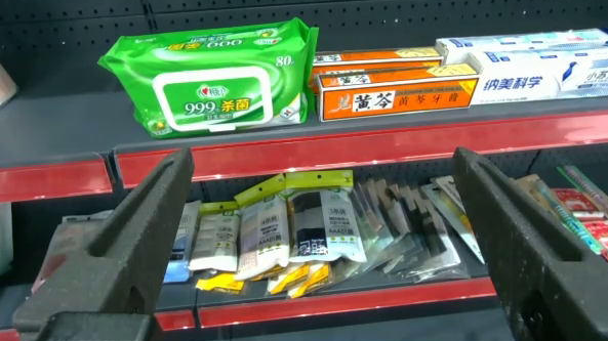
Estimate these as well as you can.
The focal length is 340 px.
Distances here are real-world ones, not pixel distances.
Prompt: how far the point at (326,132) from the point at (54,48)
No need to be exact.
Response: About 0.51m, straight-line.

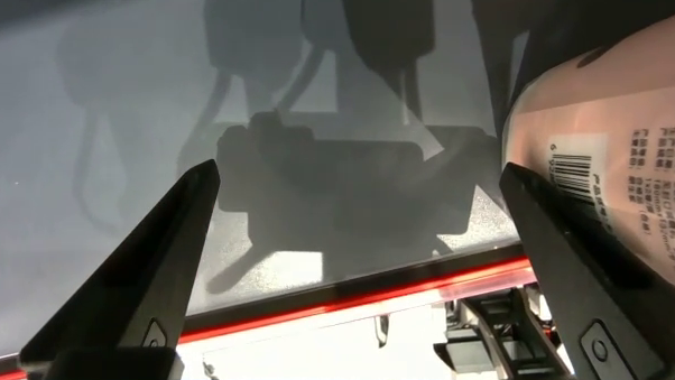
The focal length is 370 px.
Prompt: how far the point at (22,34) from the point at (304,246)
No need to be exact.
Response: About 0.13m, straight-line.

